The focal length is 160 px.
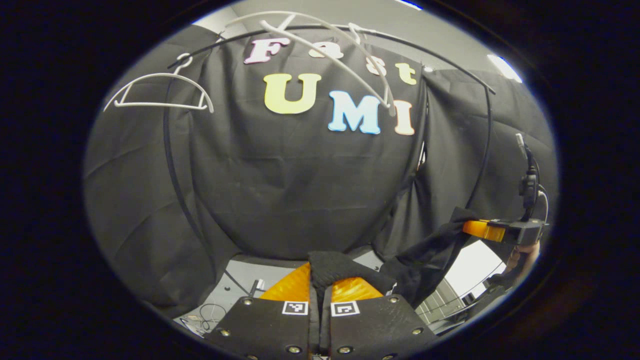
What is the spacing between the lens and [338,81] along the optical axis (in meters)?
0.670

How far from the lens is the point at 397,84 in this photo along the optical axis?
2.251 ft

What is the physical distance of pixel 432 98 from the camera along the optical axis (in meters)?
0.727

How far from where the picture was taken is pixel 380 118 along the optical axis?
0.749 meters

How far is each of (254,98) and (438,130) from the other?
1.154m

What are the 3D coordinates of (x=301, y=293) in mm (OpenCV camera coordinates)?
(-11, 82, 80)

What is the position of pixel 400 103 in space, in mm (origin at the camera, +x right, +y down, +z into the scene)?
(469, -510, 721)

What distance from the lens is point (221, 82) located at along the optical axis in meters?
0.575

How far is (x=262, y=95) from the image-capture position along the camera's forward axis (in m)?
0.652

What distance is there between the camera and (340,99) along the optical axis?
699mm

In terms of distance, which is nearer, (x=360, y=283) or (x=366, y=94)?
(x=360, y=283)

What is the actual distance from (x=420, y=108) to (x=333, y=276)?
3.577 feet

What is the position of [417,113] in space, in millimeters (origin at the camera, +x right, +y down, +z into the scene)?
(618, -486, 769)

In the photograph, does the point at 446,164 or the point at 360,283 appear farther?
the point at 446,164

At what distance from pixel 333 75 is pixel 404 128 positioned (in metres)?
0.519

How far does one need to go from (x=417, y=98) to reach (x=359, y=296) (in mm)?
1103

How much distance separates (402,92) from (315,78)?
0.521 metres

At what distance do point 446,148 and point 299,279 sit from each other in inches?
47.94

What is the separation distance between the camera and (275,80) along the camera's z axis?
2.081ft

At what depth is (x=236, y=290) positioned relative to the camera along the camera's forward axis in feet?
2.473
